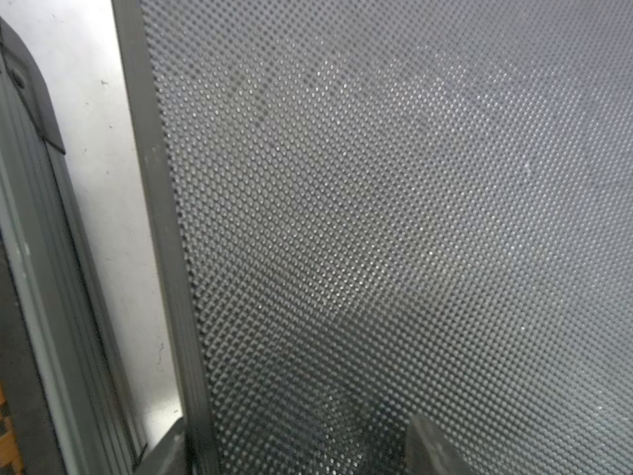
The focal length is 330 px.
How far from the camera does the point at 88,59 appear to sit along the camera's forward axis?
0.15 metres

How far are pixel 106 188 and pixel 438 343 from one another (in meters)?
0.15

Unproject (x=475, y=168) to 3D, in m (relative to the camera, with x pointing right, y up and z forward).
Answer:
(0.049, 0.020, 0.108)

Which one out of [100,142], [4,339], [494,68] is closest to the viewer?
[4,339]

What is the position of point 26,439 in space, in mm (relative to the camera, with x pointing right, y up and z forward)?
(-77, -50, 82)

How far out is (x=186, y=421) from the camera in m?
0.08

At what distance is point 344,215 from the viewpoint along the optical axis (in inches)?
3.73

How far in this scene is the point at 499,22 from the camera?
4.58 inches

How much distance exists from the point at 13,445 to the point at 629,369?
0.18 metres

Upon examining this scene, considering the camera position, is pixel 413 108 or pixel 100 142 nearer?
pixel 413 108

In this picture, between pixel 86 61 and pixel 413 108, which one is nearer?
pixel 413 108

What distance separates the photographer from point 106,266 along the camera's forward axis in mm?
143

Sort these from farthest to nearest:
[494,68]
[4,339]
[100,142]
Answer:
[100,142], [494,68], [4,339]

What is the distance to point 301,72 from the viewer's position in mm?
95

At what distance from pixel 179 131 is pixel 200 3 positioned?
1.34 inches

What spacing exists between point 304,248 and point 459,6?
91mm

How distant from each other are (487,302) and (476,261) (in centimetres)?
1.2

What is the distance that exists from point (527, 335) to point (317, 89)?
3.70 inches

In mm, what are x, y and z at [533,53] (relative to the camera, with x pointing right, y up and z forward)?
(72, 58, 119)

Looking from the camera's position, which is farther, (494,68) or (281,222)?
(494,68)

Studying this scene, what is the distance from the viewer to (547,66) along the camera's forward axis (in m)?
0.12

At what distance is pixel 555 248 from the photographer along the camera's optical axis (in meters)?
0.11

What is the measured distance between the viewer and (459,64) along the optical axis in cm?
11.1
